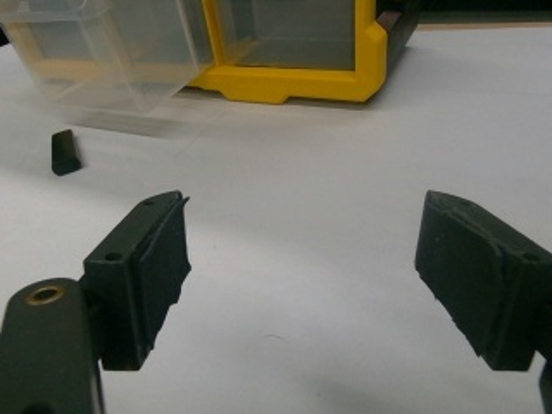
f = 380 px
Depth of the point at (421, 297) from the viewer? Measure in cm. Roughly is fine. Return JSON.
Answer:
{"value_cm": 15}
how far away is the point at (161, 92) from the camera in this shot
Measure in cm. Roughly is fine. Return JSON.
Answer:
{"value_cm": 27}
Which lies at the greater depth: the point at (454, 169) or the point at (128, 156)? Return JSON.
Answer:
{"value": "point at (128, 156)"}
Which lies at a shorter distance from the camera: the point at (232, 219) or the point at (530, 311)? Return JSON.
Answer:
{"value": "point at (530, 311)"}
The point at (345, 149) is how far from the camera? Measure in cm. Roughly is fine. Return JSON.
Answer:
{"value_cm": 24}
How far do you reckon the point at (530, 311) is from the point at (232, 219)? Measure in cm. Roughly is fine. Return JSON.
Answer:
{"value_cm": 15}
